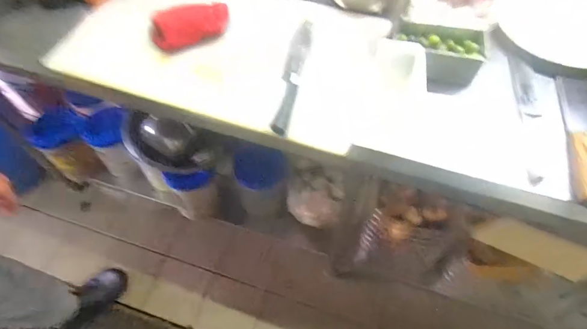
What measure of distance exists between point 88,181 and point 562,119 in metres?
1.404

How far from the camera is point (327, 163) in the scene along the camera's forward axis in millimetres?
1115

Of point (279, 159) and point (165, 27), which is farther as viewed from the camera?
point (279, 159)

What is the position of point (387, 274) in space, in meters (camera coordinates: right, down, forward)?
(0.299, 0.351, 1.183)

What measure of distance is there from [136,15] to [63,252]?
1.034 meters

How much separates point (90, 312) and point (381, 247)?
95.2 cm

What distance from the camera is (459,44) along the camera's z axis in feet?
2.238

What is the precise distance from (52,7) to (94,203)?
81.8 centimetres

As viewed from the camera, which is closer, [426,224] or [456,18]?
[456,18]

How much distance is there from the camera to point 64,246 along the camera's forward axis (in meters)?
1.370

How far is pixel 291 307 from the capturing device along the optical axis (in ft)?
4.281

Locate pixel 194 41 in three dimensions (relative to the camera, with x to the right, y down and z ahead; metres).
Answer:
(-0.188, -0.234, 0.709)

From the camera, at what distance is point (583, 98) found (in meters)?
0.644

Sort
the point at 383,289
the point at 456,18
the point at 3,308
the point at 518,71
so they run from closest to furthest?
the point at 518,71, the point at 456,18, the point at 3,308, the point at 383,289

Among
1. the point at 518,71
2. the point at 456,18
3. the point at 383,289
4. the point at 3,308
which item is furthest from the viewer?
the point at 383,289

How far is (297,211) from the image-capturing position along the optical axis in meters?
1.156

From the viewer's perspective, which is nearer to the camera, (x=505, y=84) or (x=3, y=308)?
(x=505, y=84)

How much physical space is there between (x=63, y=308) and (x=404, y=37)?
122.9 cm

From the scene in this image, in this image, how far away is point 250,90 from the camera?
0.669m

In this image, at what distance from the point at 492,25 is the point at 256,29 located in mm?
461

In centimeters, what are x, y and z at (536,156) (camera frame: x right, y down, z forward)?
(40.2, -1.2, 61.6)

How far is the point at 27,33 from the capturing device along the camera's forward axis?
91.1 cm

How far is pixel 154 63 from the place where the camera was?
69.0cm
